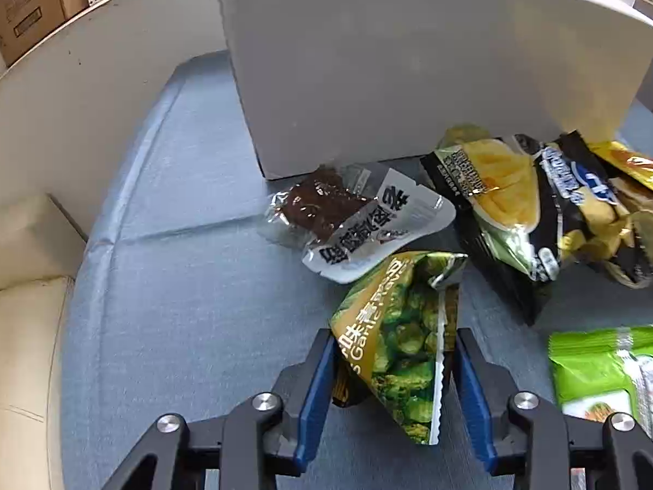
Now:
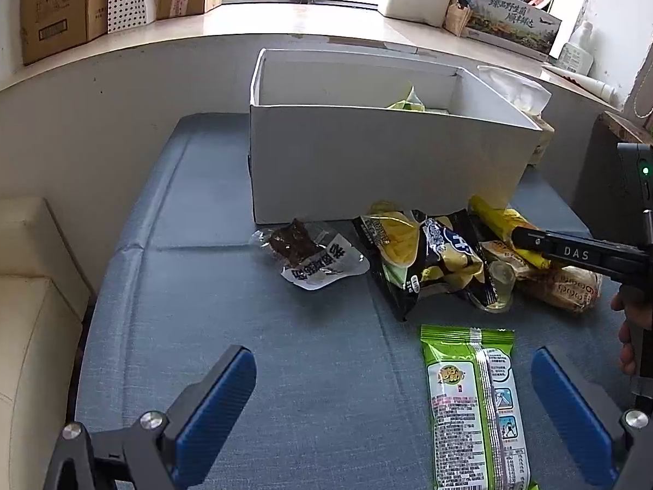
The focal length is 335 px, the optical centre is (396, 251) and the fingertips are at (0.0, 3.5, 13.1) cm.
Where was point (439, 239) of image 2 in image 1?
[570, 182]
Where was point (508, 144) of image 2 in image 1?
[619, 45]
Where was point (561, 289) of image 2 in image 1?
out of view
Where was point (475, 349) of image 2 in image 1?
[624, 362]
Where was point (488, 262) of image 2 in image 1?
[631, 213]
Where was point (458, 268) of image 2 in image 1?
[602, 228]
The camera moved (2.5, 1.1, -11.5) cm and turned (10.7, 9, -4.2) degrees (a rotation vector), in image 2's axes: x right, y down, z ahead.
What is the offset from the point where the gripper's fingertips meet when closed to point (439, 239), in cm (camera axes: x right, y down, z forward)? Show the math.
In image 1: (570, 182)
Lens distortion: too large to triangulate
Depth ≈ 27.2 cm
Right of the camera = (x − centre x) × depth / focal length = (439 − 396) × 27.2 / 335 = 3.5 cm
Down from the camera = (y − centre y) × depth / focal length = (239 − 251) × 27.2 / 335 = -1.0 cm
Offset = (right, down, depth) − fingertips = (3.5, -1.0, 27.2) − (0.0, 3.5, 13.1) = (3.5, -4.5, 14.1) cm
Between the fingers? no
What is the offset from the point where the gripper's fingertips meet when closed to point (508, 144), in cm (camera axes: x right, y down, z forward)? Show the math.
In image 1: (619, 45)
Lens distortion: too large to triangulate
Depth ≈ 31.6 cm
Right of the camera ≈ 11.4 cm
Down from the camera ≈ -10.9 cm
Offset = (right, down, depth) − fingertips = (11.4, -10.9, 31.6) − (0.0, 3.5, 13.1) = (11.4, -14.4, 18.5) cm
Between the fingers? no
